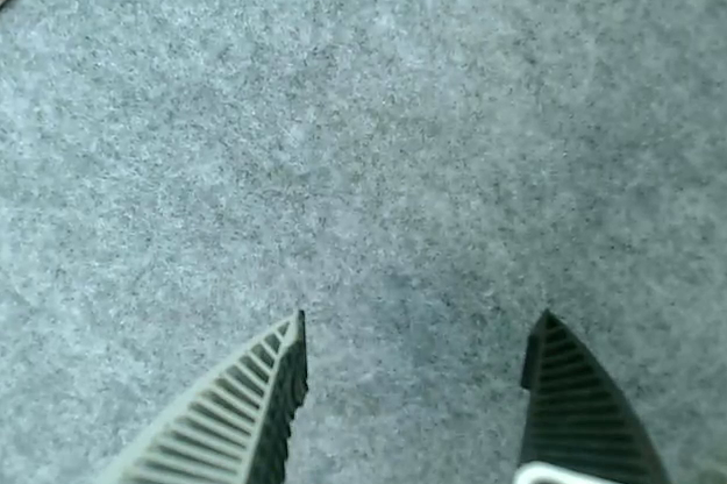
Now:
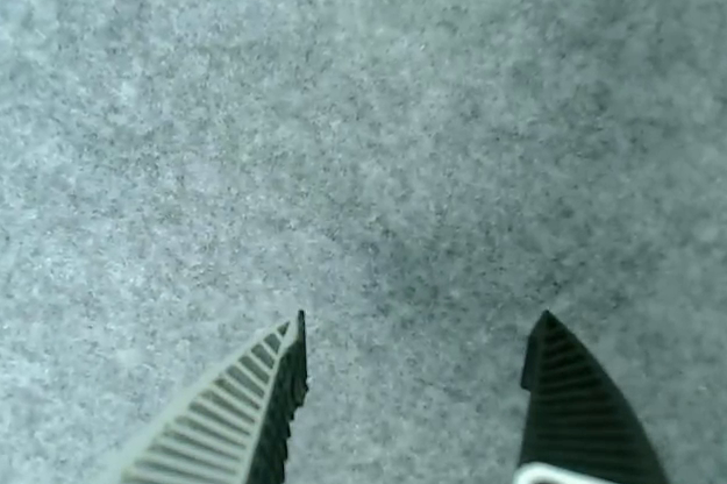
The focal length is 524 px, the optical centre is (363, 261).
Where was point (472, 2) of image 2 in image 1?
[613, 126]
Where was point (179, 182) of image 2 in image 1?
[321, 223]
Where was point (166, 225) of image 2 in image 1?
[299, 259]
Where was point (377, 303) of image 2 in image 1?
[473, 371]
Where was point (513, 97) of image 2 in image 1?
[633, 213]
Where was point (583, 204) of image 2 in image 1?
[676, 320]
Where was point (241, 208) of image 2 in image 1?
[370, 259]
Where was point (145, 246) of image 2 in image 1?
[275, 274]
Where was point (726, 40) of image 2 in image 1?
out of view
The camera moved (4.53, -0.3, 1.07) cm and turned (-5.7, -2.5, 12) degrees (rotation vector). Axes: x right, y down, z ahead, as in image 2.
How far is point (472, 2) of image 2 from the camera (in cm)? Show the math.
Same point in image 1: (613, 126)
Lens distortion: small
Corrected for the turn = (613, 126) rotated by (5.7, 2.5, -12) degrees = (610, 10)
Disparity in x = 610 - 472 = 138 px
Pixels from centre = 610 - 363 = 247 px
Depth = (focal length * move right - pixels from centre * move ahead) / disparity = (524 * 4.53 - 247 * 1.07) / 138 = (2373.72 - 264.29) / 138 = 2109.43 / 138 = 15.3 cm
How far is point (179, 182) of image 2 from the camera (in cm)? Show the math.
Same point in image 1: (321, 223)
Lens distortion: small
Corrected for the turn = (321, 223) rotated by (5.7, 2.5, -12) degrees = (331, 178)
Disparity in x = 331 - 179 = 152 px
Pixels from centre = 331 - 363 = -32 px
Depth = (focal length * move right - pixels from centre * move ahead) / disparity = (524 * 4.53 - (-32) * 1.07) / 152 = (2373.72 - (-34.24)) / 152 = 2407.96 / 152 = 15.8 cm
